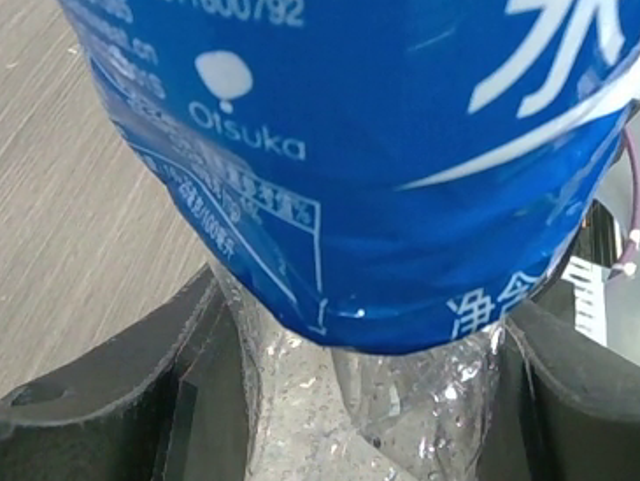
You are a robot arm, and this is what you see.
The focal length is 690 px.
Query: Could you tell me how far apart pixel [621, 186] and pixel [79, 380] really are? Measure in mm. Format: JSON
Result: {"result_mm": 559}
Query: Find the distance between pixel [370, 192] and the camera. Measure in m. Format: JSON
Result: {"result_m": 0.061}
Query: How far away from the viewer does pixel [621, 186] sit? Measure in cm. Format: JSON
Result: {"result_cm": 56.1}
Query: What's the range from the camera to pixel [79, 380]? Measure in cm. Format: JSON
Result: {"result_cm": 8.3}
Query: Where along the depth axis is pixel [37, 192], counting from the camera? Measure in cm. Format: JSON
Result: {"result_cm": 43.2}
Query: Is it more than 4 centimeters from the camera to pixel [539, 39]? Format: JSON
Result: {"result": true}
